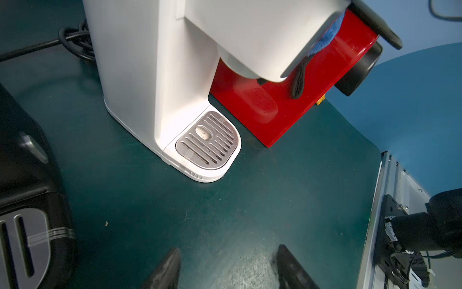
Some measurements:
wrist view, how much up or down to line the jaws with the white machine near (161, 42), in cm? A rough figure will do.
10 cm up
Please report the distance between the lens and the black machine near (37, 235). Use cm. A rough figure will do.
13 cm
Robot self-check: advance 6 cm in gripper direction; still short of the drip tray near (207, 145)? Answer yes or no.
yes
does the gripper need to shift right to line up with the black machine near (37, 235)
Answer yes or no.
no
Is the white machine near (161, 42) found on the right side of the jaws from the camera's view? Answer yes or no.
no
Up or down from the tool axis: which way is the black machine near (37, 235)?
down
